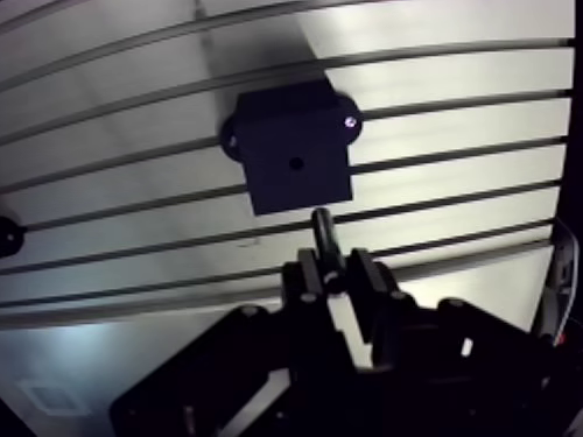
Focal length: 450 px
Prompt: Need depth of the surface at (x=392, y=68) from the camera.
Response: 0.35 metres

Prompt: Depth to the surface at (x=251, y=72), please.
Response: 0.34 metres

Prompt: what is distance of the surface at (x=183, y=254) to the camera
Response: 0.44 metres

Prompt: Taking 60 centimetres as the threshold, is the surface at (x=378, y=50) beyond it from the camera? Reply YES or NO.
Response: NO

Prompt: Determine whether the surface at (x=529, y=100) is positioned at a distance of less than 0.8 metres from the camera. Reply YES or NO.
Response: YES

